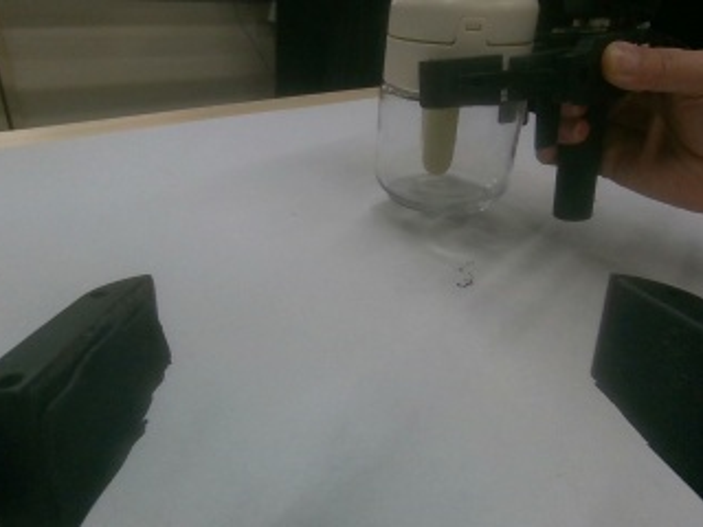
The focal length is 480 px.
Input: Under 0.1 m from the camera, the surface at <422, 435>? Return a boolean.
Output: false
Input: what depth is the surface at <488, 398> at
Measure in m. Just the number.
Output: 0.200
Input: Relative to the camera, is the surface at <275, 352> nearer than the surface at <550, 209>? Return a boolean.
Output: true
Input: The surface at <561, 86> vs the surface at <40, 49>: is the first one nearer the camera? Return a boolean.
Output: true
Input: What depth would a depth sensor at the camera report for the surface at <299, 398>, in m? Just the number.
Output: 0.185
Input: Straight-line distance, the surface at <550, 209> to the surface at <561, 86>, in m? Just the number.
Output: 0.162
